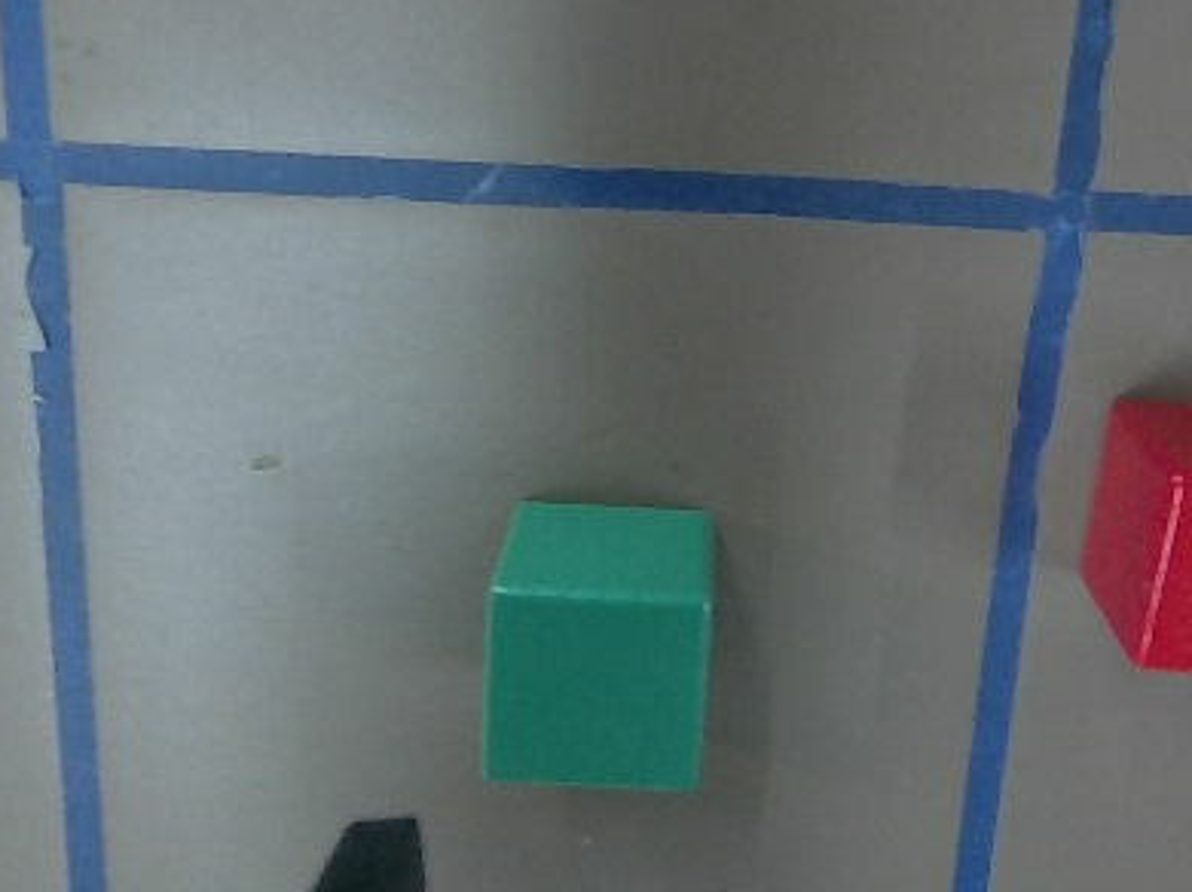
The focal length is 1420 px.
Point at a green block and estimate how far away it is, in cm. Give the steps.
Location: (600, 591)
Opposite edges: (591, 783), (607, 508)
Apparent size = √((607 - 591)² + (783 - 508)²) = 275 px
Actual size ≈ 6.4 cm
Distance from the camera = focal length × actual size / apparent size = 1420 × 6.4 / 275 = 33.0 cm
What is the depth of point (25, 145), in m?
0.33
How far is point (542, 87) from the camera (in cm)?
32.7
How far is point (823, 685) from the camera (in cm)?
37.3
